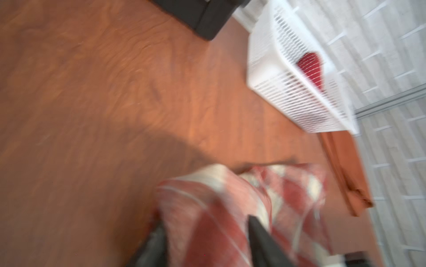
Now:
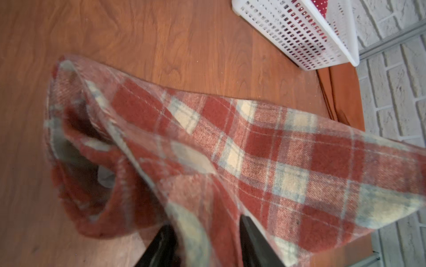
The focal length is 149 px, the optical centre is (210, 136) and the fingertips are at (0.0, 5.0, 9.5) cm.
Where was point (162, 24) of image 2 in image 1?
[195, 102]
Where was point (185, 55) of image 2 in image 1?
[212, 126]
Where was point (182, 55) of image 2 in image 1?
[209, 127]
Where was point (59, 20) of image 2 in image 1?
[119, 105]
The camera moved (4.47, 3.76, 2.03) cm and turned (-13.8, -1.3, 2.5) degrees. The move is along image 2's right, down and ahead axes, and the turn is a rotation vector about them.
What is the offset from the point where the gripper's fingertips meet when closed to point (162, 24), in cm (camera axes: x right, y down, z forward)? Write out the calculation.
Same point in image 1: (195, 102)
Lens distortion: small, but non-square pixels can throw off triangulation
Estimated depth ≈ 21.3 cm
Right of the camera ≈ -6.8 cm
Down from the camera ≈ -14.9 cm
Offset = (right, down, depth) − fingertips = (-6.8, -14.9, 21.3) − (0.0, 5.0, 9.5) = (-6.8, -19.9, 11.8) cm
Would closing now pinch that exact spot? no
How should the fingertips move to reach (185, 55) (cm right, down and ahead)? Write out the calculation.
Same point in image 1: (212, 126)
Lens distortion: small, but non-square pixels can throw off triangulation
Estimated depth ≈ 22.4 cm
Right of the camera ≈ -3.8 cm
Down from the camera ≈ -11.4 cm
Offset = (right, down, depth) − fingertips = (-3.8, -11.4, 22.4) − (0.0, 5.0, 9.5) = (-3.8, -16.4, 12.9) cm
Would closing now pinch that exact spot? no
